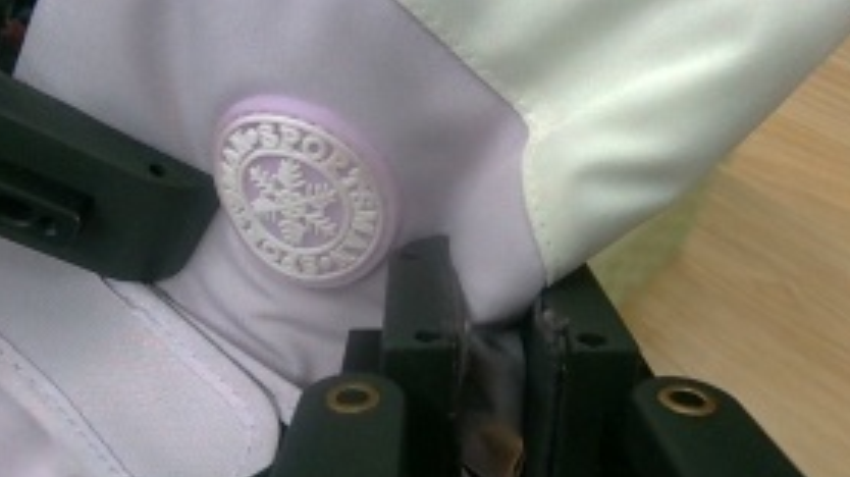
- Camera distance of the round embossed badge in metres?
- Roughly 0.085 meters.
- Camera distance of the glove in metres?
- Roughly 0.077 meters.
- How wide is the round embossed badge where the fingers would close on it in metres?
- Roughly 0.027 meters.
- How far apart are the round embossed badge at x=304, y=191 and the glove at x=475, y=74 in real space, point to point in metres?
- Roughly 0.026 meters.
